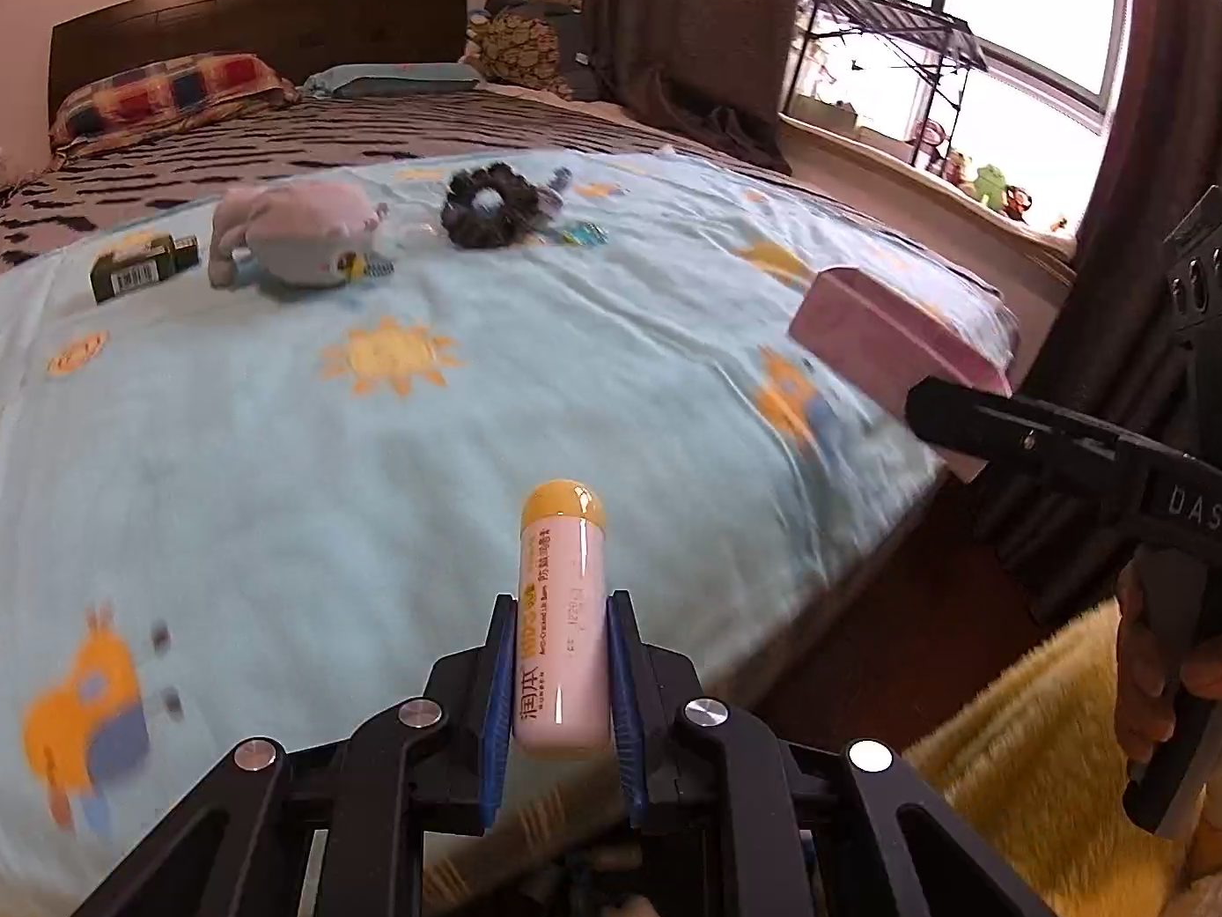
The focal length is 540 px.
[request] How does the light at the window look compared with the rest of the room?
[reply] Much brighter, almost washed out
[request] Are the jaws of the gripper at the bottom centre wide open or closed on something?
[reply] They are closed on an object held between them.
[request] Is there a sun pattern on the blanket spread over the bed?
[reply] Yes, the blanket has a sun on it.
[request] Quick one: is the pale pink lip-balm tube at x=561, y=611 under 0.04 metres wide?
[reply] yes
